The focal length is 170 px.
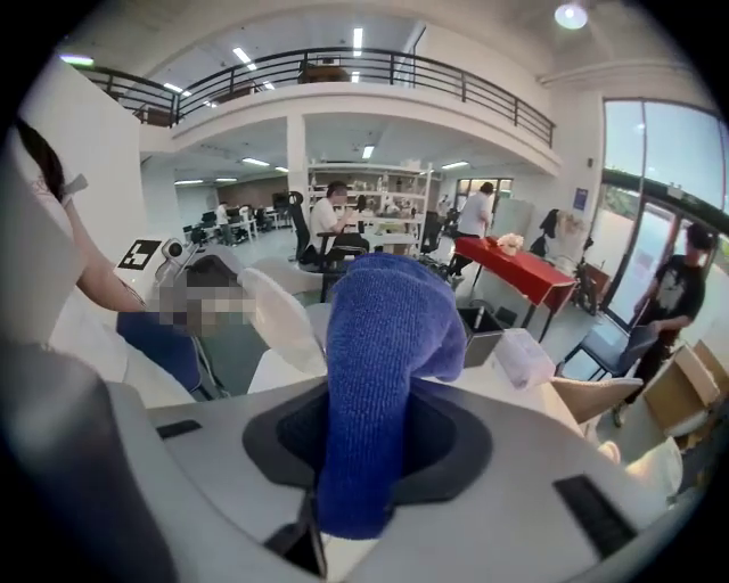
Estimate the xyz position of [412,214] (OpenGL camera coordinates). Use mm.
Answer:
(805, 1384, -2877)

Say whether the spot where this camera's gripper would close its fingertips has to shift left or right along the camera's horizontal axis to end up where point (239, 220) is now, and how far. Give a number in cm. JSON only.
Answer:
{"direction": "left", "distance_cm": 449.0}

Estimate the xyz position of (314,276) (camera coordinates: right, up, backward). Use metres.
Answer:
(-0.323, 0.096, -1.021)

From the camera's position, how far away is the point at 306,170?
2.20m

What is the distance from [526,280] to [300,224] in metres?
2.20

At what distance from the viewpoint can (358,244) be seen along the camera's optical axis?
1.94 m

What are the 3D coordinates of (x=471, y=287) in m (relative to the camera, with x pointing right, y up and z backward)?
(1.533, 0.063, -2.338)

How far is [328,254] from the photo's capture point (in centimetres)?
186.4

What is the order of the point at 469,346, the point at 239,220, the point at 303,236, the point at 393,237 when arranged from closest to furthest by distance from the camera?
1. the point at 469,346
2. the point at 303,236
3. the point at 393,237
4. the point at 239,220

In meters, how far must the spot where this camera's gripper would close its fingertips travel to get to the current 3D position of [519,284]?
1.53

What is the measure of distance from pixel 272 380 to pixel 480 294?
8.441 feet

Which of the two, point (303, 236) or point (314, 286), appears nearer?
point (314, 286)

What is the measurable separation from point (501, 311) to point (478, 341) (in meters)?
1.42

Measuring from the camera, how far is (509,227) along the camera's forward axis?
3640 mm

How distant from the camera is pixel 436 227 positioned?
317.9cm

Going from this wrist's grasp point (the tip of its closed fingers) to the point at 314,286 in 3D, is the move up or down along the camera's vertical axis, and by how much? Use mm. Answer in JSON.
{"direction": "up", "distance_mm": 87}

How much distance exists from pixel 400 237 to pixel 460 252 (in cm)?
165.8

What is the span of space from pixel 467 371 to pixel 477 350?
6.7 cm

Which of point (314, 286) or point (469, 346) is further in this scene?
point (314, 286)

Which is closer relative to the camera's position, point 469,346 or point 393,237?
point 469,346

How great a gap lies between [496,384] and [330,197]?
78.21 inches

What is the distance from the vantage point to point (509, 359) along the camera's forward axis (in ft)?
1.09

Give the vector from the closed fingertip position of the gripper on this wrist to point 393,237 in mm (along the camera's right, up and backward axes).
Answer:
(490, 1080, -3034)

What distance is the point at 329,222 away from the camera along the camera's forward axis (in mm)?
1612

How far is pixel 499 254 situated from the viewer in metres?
1.30

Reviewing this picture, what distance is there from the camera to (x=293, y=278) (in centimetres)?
96.5

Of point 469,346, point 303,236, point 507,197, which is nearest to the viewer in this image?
point 469,346
